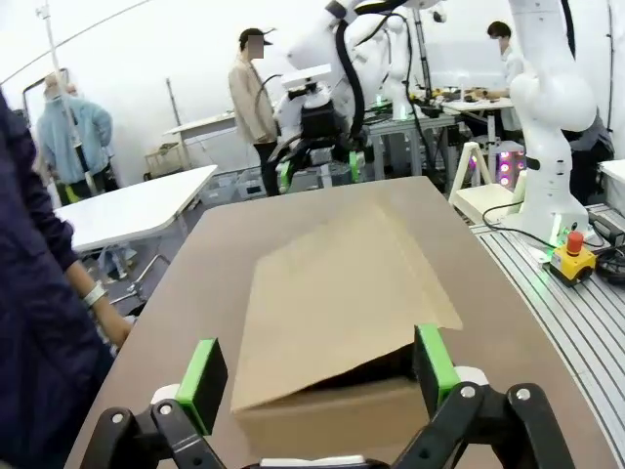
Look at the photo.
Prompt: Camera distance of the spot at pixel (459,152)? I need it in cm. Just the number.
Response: 234.8

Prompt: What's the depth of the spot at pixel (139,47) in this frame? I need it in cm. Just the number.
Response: 338.3

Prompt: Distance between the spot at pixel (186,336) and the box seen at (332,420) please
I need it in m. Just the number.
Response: 0.295

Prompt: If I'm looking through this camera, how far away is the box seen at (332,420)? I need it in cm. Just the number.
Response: 27.1

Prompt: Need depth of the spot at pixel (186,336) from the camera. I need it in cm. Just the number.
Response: 48.5

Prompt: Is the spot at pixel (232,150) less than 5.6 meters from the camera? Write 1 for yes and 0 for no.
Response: 1

